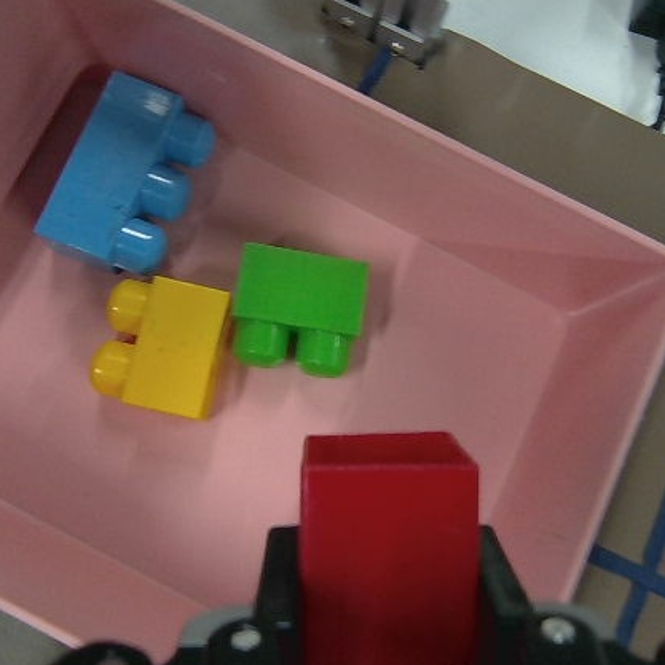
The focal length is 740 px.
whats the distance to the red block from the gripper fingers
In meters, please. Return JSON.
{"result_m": 0.032}
